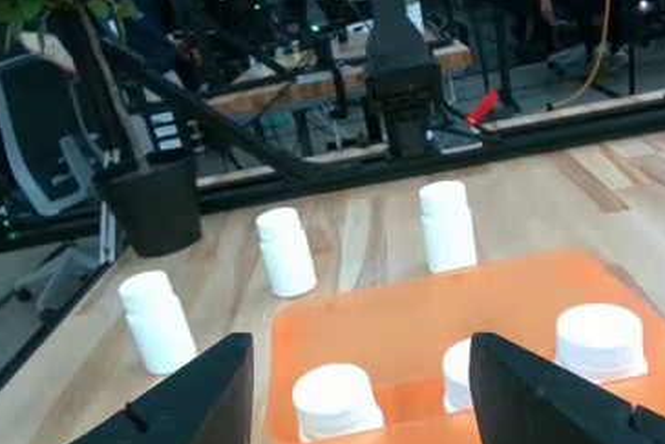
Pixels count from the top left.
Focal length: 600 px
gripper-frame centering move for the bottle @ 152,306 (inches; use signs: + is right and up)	-5.2, -4.8
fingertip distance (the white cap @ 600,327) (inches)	7.5
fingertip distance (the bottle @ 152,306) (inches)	13.6
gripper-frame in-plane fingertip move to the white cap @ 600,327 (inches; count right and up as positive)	4.5, -2.5
